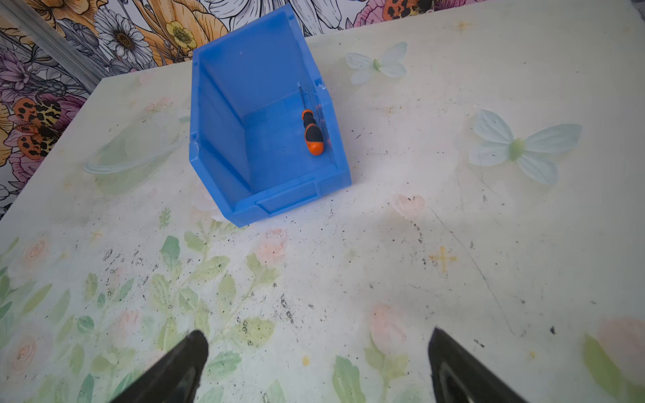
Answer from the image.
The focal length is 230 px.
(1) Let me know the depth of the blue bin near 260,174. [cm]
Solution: That's 34.6 cm.
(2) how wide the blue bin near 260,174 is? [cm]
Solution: 15.1 cm wide.
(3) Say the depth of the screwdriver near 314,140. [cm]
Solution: Close to 31.3 cm.
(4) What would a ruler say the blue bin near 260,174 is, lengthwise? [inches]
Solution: close to 9.8 in
